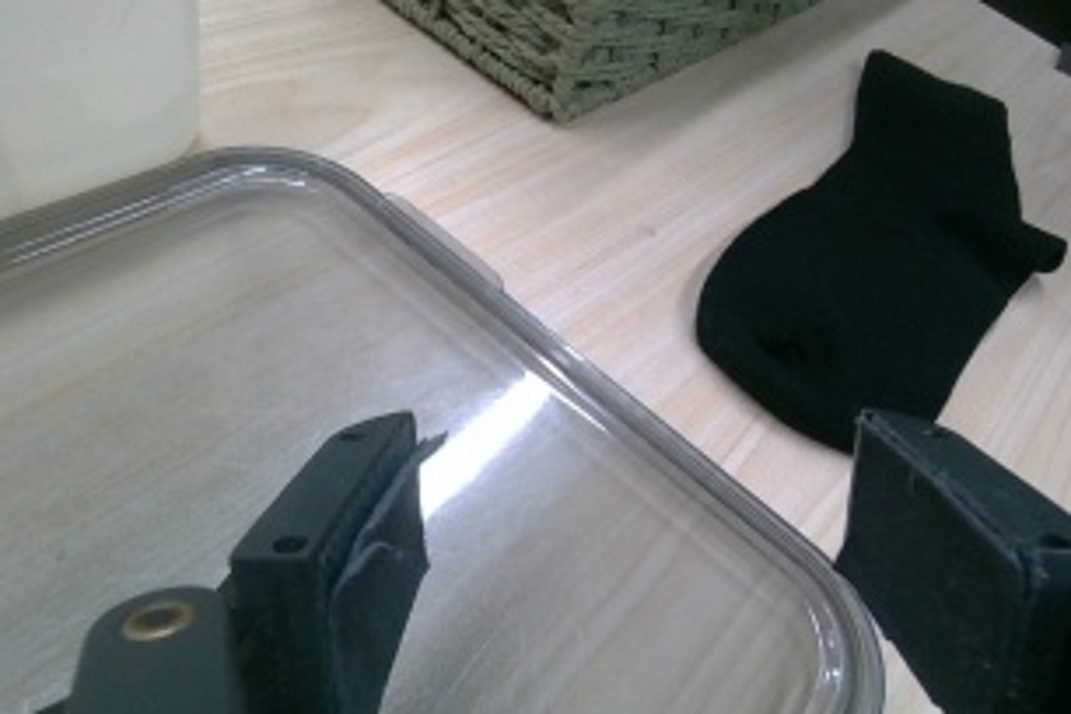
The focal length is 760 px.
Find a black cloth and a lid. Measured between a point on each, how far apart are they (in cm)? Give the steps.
Black cloth: pixel (866, 281), depth ≈ 24.5 cm
Lid: pixel (96, 365), depth ≈ 15.6 cm
Difference in the image plane ≈ 19.7 cm
Depth difference = 24.5 - 15.6 = 8.9 cm
Straight-line distance = sqrt(difference in the image plane^2 + depth difference^2) = sqrt(19.7^2 + 8.9^2) = 21.6 cm
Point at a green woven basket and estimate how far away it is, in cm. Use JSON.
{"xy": [572, 50], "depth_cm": 23.6}
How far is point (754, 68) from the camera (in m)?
0.324
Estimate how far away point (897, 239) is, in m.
0.266
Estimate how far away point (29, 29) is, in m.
0.142
